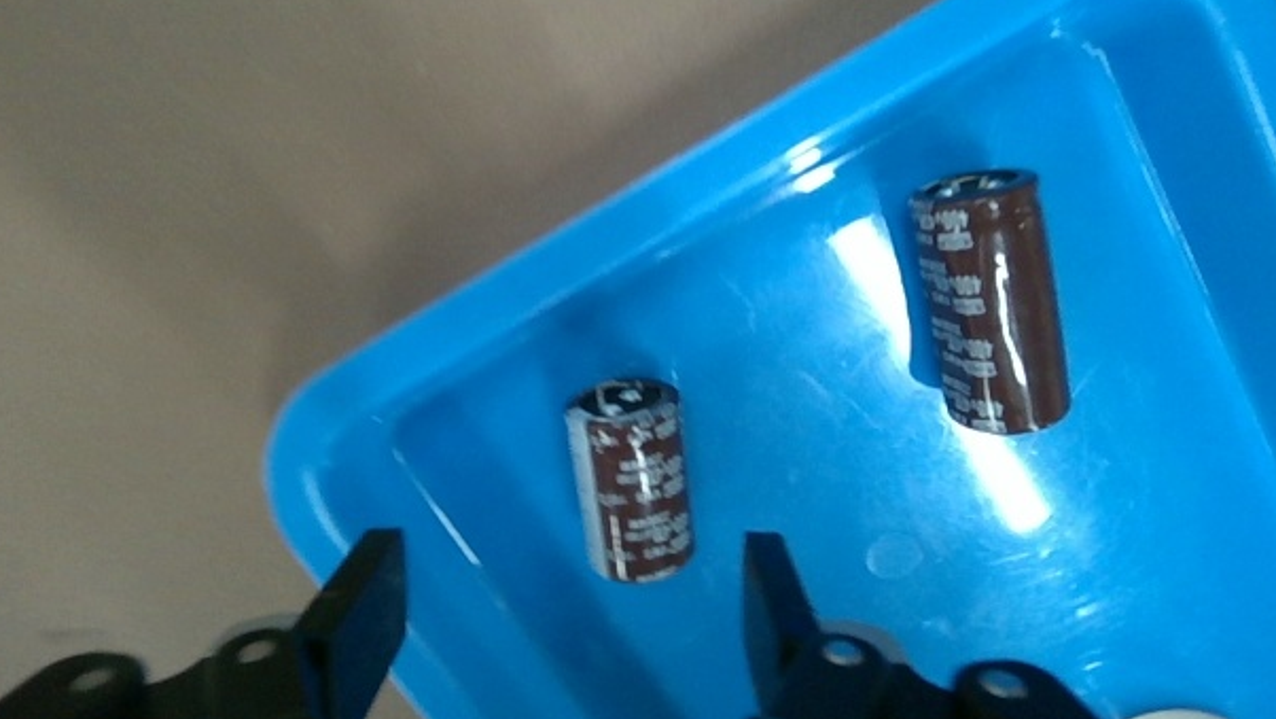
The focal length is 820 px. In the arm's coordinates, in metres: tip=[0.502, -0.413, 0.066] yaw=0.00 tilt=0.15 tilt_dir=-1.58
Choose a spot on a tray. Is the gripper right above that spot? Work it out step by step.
Tray: pixel (1113, 546)
Spot straight below the gripper: (582, 489)
Offset right in the image: about 0.152 m
Offset up in the image: about -0.033 m
Image right, in the arm's axes = (cos(yaw), sin(yaw)) = (cos(0.00), sin(0.00)) = (1.000, 0.000)
Image up, in the arm's axes = (-sin(yaw), cos(yaw)) = (0.000, 1.000)
Move = offset right * image right + offset up * image up = 0.152 * (1.000, 0.000) + (-0.033) * (0.000, 1.000) = (0.152, -0.033) m
New position = tip + move = (0.502, -0.413) + (0.152, -0.033) = (0.654, -0.446) m
Distance to move = sqrt(0.152^2 + (-0.033)^2) = 0.156 m
Lined up (within 0.02 m)? 0.156 >= 0.02, so no
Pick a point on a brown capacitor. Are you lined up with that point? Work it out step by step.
Brown capacitor: pixel (978, 221)
Spot straight below the gripper: (582, 489)
Offset right in the image: about 0.093 m
Offset up in the image: about 0.067 m
Image right, in the arm's axes = (cos(yaw), sin(yaw)) = (cos(0.00), sin(0.00)) = (1.000, 0.000)
Image up, in the arm's axes = (-sin(yaw), cos(yaw)) = (0.000, 1.000)
Move = offset right * image right + offset up * image up = 0.093 * (1.000, 0.000) + 0.067 * (0.000, 1.000) = (0.093, 0.067) m
New position = tip + move = (0.502, -0.413) + (0.093, 0.067) = (0.595, -0.346) m
Distance to move = sqrt(0.093^2 + 0.067^2) = 0.115 m
Lined up (within 0.02 m)? 0.115 >= 0.02, so no
